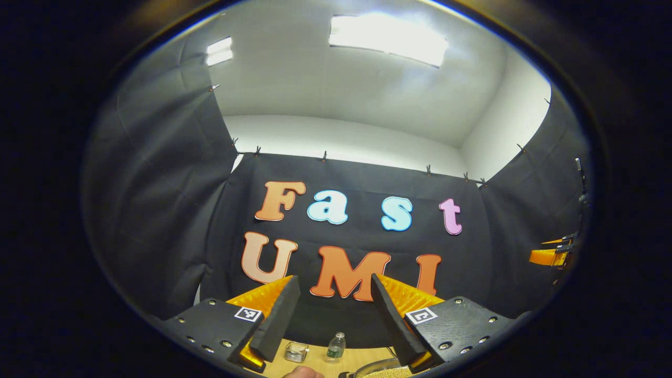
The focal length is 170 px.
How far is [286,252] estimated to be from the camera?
0.60 m

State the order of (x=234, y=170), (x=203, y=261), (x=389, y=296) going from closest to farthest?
1. (x=389, y=296)
2. (x=203, y=261)
3. (x=234, y=170)

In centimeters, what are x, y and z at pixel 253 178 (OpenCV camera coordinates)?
(-40.7, -7.2, 76.4)

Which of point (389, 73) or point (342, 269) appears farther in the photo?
point (389, 73)

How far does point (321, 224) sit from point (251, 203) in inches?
13.13

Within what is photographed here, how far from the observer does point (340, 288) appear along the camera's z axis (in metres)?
0.56

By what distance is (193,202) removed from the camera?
0.57 meters

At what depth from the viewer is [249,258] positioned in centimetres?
58.5

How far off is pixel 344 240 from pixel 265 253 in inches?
12.90

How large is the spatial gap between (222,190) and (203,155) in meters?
0.23

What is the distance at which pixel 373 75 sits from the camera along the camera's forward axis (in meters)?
1.12

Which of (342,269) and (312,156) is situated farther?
(312,156)

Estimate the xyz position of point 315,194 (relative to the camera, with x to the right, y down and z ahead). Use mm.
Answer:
(-86, 14, 707)

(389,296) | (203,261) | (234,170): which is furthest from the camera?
(234,170)

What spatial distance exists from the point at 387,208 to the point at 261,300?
65.7 cm

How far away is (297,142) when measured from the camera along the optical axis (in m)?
1.50

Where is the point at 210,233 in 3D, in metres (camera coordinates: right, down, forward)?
(-0.591, 0.226, 0.607)

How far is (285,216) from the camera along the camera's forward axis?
664 millimetres

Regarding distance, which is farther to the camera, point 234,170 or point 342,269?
point 234,170

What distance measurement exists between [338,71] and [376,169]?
116.7 centimetres

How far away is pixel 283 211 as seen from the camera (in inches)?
26.48

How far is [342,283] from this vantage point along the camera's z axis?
1.855 feet

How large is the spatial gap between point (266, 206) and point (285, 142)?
40.50 inches
